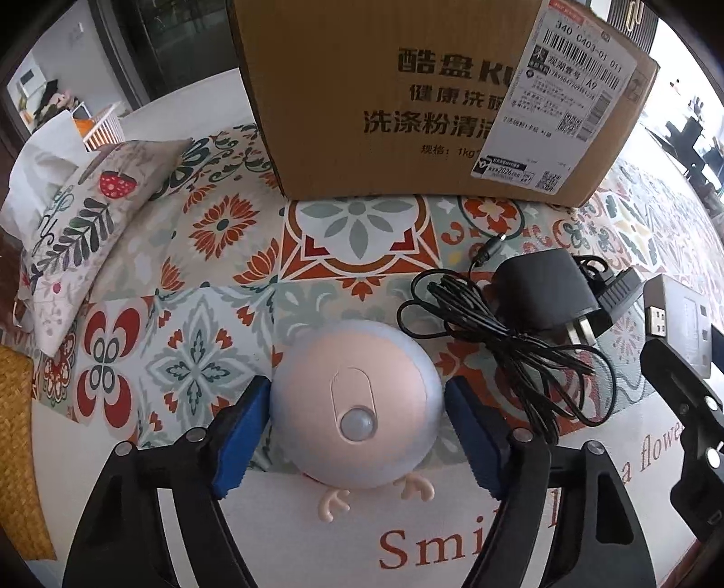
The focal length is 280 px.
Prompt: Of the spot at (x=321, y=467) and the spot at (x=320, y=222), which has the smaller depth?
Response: The spot at (x=321, y=467)

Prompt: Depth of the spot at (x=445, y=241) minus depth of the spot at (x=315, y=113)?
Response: 50 millimetres

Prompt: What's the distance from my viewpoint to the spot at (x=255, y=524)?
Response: 101 millimetres

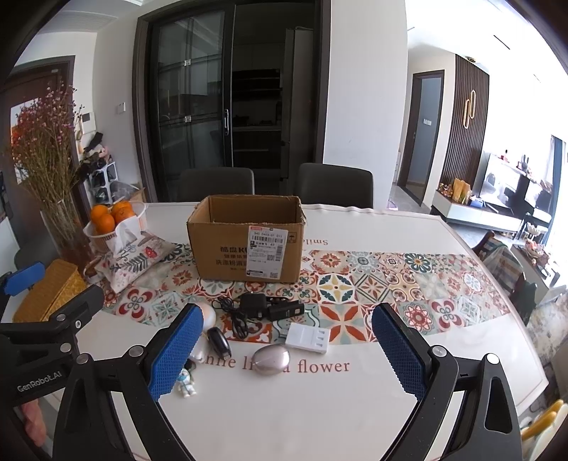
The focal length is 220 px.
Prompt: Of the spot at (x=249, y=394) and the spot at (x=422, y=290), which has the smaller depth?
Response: The spot at (x=249, y=394)

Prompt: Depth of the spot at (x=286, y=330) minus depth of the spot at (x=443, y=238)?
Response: -297 millimetres

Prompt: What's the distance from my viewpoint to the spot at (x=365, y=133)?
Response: 1411 millimetres

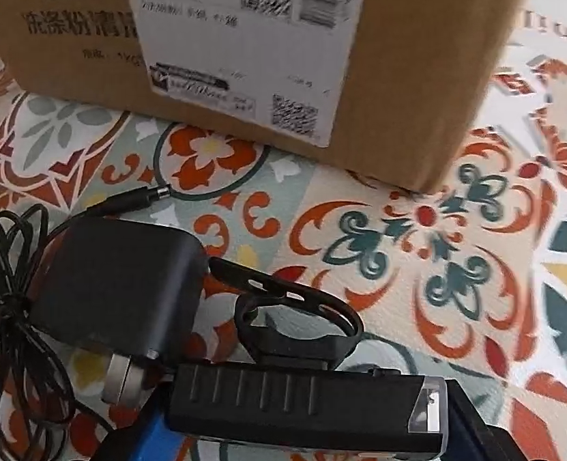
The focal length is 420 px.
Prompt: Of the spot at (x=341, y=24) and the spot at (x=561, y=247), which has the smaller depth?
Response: The spot at (x=341, y=24)

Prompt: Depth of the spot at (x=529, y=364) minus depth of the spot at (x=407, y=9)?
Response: 36 millimetres

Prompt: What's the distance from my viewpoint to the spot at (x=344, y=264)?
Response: 147 millimetres

